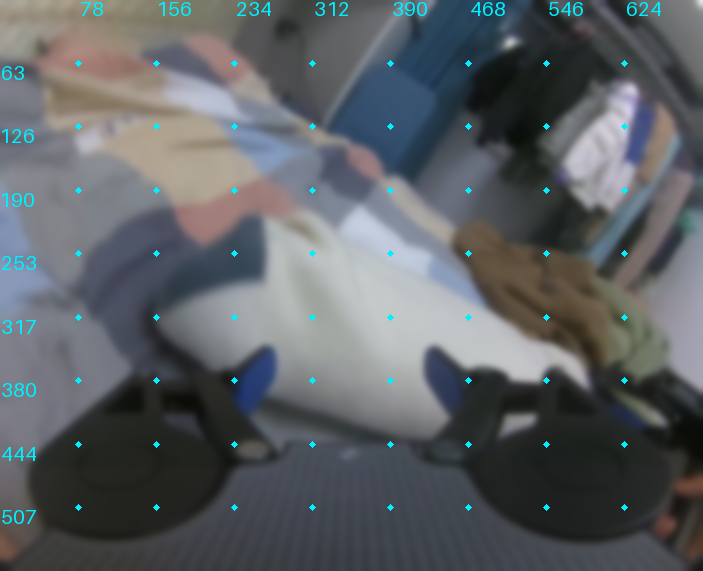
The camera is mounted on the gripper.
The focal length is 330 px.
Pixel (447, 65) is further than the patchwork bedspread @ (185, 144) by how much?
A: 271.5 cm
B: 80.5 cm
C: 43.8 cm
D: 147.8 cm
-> D
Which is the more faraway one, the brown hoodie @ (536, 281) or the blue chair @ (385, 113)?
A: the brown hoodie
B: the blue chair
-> B
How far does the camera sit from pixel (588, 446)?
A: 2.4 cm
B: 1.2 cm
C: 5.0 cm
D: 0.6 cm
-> C
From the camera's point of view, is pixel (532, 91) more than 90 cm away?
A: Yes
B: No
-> A
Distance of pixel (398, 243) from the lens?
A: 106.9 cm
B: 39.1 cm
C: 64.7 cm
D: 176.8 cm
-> C
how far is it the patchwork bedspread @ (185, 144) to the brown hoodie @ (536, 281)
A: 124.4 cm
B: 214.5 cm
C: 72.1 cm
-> C
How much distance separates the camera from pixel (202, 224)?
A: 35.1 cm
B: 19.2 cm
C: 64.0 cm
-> A
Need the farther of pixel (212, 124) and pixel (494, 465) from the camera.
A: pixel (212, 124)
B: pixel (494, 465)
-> A
